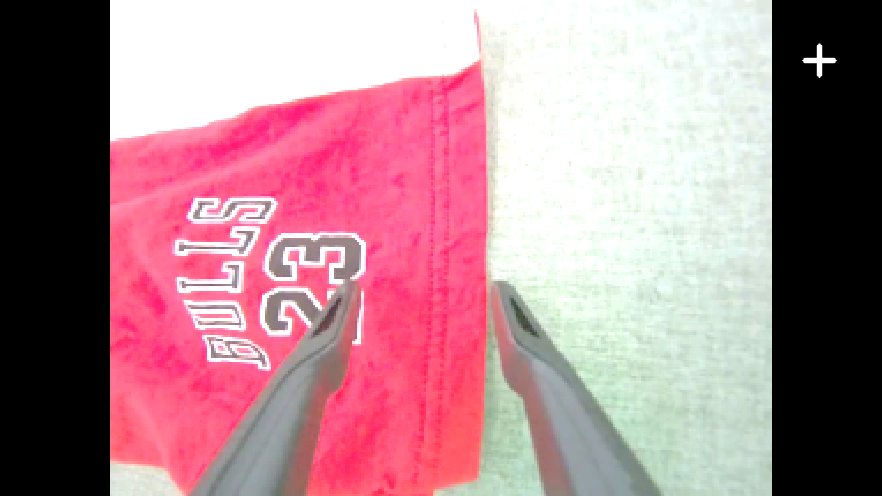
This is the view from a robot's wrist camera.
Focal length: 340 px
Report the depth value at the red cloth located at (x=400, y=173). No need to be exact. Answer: 119 mm
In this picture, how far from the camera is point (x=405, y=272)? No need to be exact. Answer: 113 mm
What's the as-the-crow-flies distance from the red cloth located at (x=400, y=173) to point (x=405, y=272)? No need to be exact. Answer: 35 mm
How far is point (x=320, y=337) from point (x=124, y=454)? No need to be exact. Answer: 124 mm
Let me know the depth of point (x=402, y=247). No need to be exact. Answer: 114 mm
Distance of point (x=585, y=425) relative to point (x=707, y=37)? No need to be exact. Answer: 139 mm
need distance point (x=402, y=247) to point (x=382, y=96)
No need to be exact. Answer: 57 mm
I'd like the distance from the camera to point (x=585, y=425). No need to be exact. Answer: 62 mm
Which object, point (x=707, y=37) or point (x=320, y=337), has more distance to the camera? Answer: point (x=707, y=37)
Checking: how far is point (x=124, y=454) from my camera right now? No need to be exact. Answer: 124 mm
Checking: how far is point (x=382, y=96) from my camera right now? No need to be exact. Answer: 123 mm
